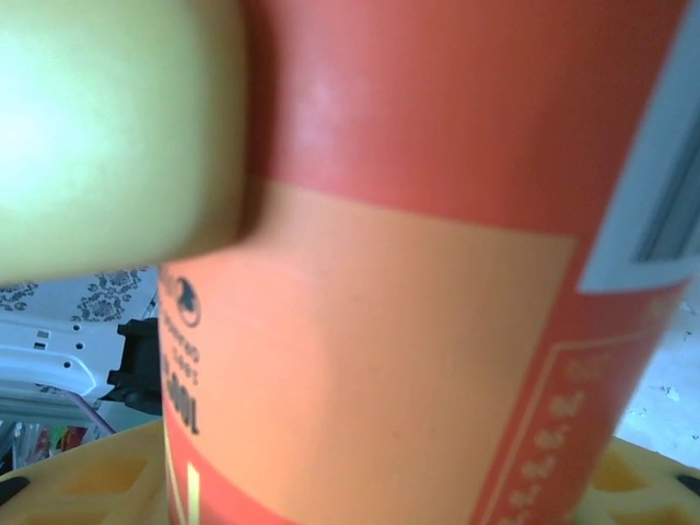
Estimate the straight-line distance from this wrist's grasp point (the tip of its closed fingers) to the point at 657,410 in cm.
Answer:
24.6

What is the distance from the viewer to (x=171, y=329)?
54mm

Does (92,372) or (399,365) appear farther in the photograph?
(92,372)

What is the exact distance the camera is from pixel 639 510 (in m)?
0.057

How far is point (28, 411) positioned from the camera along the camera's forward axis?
682mm

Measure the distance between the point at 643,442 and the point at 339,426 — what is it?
28.4 centimetres

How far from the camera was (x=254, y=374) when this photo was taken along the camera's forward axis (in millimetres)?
47

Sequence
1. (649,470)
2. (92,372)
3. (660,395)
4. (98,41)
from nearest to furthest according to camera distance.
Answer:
(98,41) → (649,470) → (660,395) → (92,372)

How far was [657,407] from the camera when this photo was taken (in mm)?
252

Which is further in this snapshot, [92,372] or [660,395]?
[92,372]

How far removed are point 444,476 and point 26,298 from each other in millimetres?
769

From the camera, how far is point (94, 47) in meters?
0.036

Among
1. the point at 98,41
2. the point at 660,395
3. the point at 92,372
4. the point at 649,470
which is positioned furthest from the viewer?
the point at 92,372

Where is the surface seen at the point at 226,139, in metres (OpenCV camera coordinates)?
(-0.012, -0.012, 0.042)

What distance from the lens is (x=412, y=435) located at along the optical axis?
44mm

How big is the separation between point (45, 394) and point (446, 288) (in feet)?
2.720

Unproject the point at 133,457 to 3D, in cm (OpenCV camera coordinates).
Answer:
(-3.6, 3.1, 7.0)

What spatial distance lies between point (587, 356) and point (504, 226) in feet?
0.057

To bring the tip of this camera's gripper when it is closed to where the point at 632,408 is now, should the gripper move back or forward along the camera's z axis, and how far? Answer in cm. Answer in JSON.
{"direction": "forward", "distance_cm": 16.7}

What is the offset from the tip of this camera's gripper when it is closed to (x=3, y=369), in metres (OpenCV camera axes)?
(-0.293, 0.051, 0.266)

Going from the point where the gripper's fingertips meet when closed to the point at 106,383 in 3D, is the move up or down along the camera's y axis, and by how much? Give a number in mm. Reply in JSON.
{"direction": "down", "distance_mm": 73}

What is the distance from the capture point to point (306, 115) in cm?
3.9

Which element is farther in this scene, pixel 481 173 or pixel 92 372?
pixel 92 372

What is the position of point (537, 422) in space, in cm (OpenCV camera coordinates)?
(2.0, 1.7, 4.6)

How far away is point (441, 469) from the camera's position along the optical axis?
4.6 cm

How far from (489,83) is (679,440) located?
293mm
